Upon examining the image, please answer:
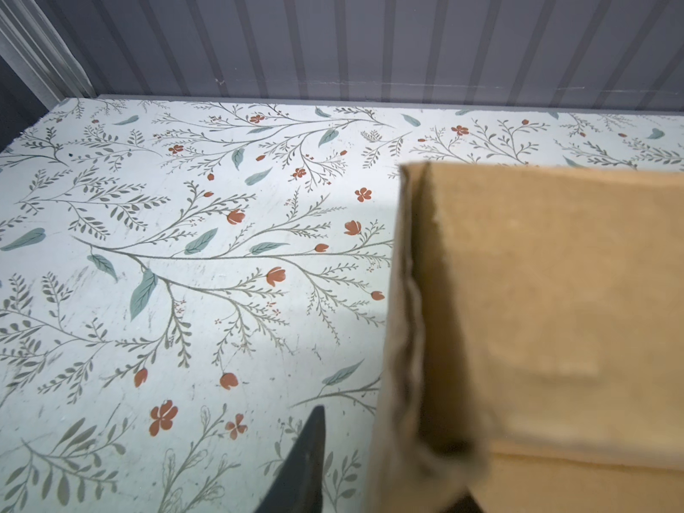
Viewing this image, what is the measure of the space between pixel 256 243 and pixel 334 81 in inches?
10.12

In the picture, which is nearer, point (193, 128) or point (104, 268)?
point (104, 268)

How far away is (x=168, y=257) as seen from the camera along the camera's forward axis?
24.6 centimetres

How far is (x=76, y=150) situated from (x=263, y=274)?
0.907ft

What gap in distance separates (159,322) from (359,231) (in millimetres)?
161

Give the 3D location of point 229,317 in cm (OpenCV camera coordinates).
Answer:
(-7.9, 4.0, 21.2)

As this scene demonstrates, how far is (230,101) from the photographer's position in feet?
1.261

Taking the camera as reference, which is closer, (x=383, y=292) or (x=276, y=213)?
(x=383, y=292)

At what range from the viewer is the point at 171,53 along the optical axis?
15.30 inches

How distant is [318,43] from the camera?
0.354 m

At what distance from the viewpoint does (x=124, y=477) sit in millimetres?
166

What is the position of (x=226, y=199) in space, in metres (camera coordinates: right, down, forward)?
(-0.107, -0.050, 0.279)

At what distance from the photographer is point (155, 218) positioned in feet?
0.892

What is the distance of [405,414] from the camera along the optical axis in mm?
84

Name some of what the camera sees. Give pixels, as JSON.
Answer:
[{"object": "raised side wall", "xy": [408, 311]}]

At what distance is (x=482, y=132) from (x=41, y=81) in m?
0.549

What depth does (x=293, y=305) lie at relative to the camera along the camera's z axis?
0.213 m

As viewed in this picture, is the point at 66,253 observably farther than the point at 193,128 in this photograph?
No
